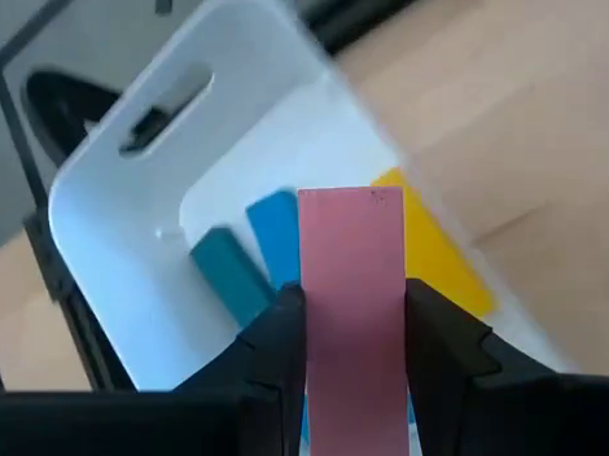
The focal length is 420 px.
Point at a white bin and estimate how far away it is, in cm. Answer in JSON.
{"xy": [275, 130], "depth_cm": 23.1}
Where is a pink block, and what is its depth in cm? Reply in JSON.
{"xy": [350, 215], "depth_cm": 10.3}
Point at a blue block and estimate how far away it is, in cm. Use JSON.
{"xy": [272, 213], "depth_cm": 21.4}
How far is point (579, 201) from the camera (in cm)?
18.1
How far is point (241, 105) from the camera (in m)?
0.212
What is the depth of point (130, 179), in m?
0.210
